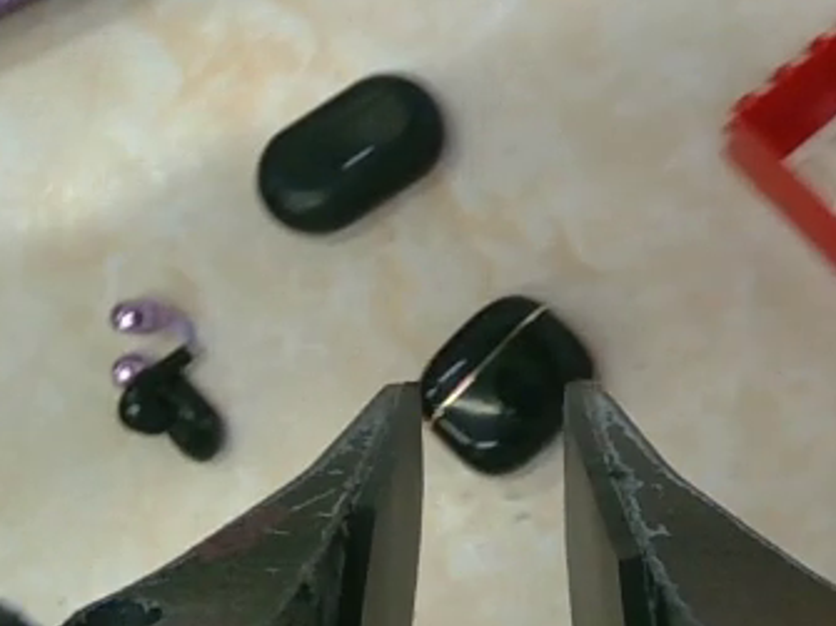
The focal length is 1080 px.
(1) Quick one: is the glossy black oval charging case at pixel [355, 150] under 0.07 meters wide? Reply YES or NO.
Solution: YES.
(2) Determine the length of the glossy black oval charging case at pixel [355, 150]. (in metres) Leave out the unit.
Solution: 0.065
